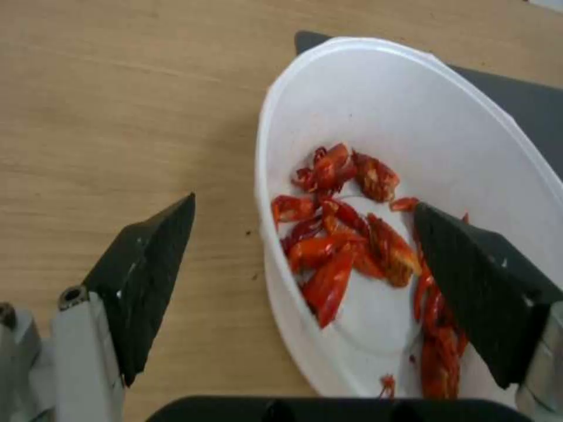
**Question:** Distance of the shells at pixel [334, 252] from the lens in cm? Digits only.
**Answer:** 22.4

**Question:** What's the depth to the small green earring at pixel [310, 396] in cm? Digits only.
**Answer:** Not found.

